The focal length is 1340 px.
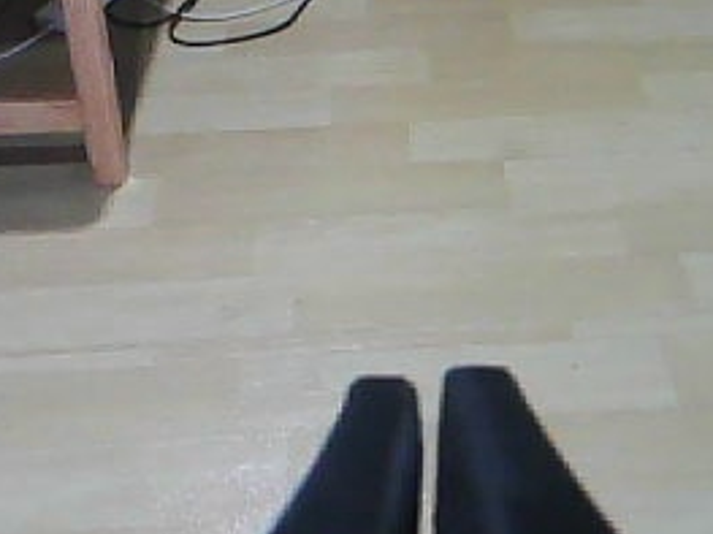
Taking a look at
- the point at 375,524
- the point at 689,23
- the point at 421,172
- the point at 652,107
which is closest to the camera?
the point at 375,524

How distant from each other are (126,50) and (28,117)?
1.453ft

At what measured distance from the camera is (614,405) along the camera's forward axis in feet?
4.824

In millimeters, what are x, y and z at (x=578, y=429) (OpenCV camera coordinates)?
(238, 173, 1445)

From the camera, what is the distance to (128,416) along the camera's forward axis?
1.506m

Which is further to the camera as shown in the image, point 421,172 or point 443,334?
point 421,172

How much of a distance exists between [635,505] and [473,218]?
1.792 feet

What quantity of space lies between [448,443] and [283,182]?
1.792 metres

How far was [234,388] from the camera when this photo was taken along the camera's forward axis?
1535 millimetres

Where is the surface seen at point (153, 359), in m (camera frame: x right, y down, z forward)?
(-0.233, 0.105, 1.586)

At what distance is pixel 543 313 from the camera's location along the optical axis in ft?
5.287

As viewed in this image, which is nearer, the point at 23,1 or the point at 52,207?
the point at 52,207

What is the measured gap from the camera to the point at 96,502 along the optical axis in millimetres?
1402

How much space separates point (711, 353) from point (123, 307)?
0.705 metres

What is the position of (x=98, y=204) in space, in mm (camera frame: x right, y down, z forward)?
(-352, -86, 1866)

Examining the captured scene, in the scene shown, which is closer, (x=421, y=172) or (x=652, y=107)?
(x=421, y=172)

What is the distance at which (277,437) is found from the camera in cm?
146.2

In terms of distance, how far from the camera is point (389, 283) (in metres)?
1.682

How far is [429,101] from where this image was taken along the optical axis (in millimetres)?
2067

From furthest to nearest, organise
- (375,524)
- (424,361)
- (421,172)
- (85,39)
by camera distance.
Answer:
(421,172)
(85,39)
(424,361)
(375,524)

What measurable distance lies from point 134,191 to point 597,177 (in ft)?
2.129

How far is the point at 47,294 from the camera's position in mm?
1701

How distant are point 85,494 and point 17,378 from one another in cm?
21.9
